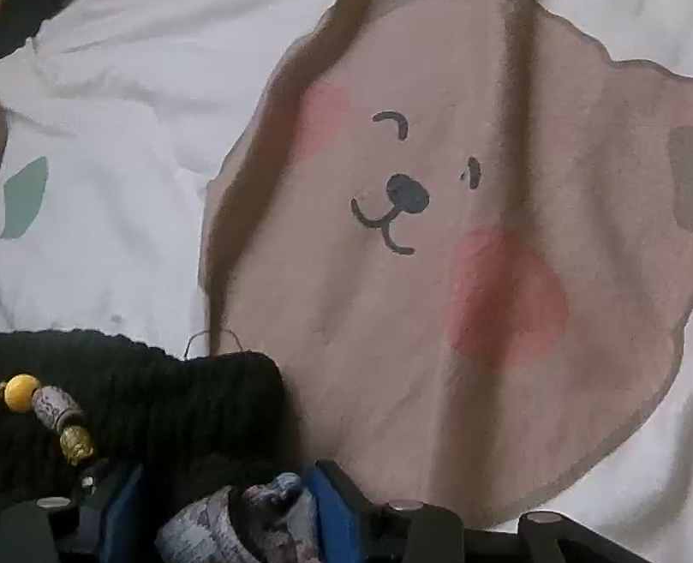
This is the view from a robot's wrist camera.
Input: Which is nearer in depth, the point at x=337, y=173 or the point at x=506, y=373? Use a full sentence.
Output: Of the point at x=506, y=373 and the point at x=337, y=173, the one nearer the lens is the point at x=506, y=373.
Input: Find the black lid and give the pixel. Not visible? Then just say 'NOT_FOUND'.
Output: NOT_FOUND
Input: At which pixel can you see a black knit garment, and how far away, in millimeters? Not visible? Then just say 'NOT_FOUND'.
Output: x=159, y=404, 143 millimetres
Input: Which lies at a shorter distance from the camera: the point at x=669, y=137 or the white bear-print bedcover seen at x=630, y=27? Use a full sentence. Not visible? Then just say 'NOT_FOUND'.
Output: The nearer to the camera, of the point at x=669, y=137 and the white bear-print bedcover seen at x=630, y=27, is the point at x=669, y=137.
